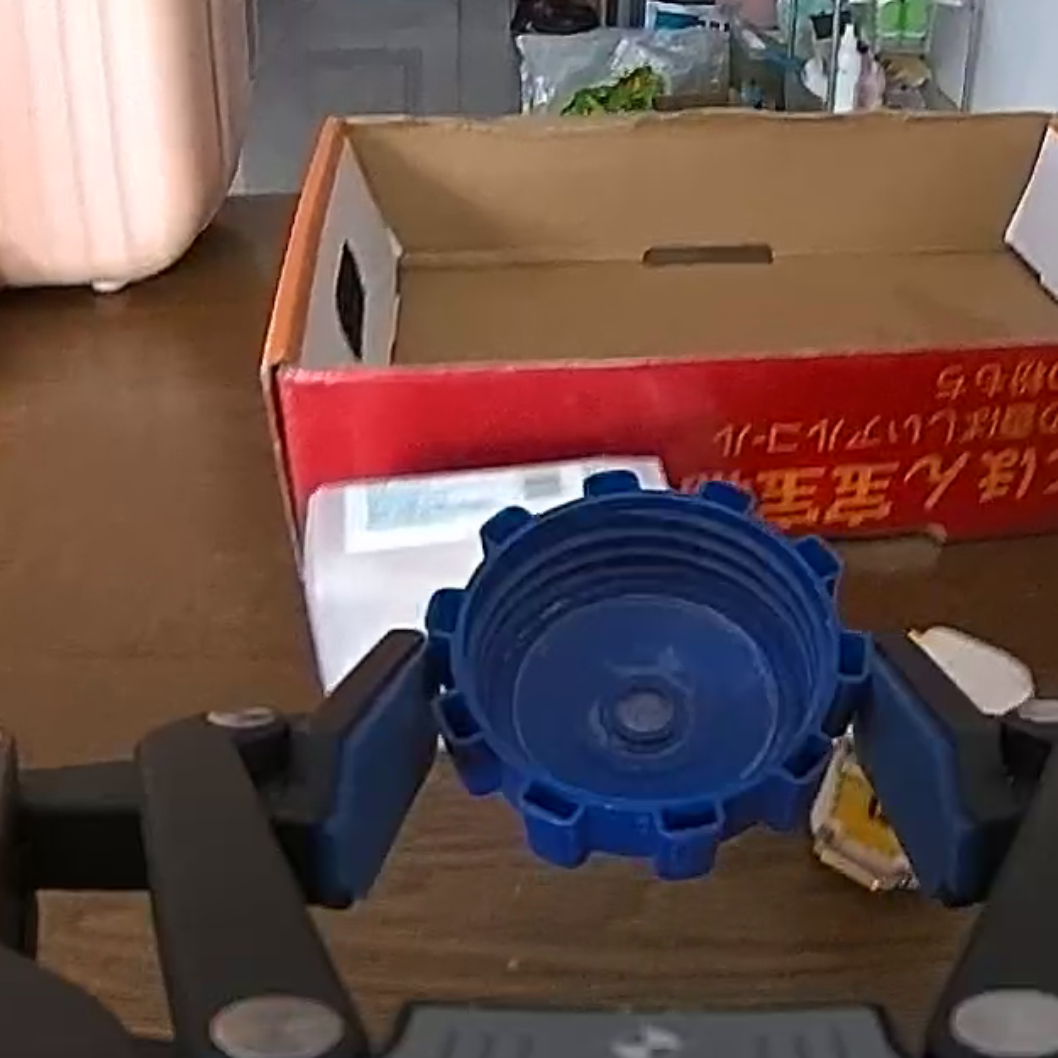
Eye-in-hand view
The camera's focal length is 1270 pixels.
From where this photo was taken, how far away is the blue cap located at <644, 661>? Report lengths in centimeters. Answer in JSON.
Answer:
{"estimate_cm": 15.3}
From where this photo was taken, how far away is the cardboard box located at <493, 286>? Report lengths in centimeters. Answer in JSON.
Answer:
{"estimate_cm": 52.5}
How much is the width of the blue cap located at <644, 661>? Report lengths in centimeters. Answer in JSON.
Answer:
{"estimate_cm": 4.9}
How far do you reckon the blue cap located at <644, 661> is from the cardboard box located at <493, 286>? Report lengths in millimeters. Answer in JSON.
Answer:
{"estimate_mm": 383}
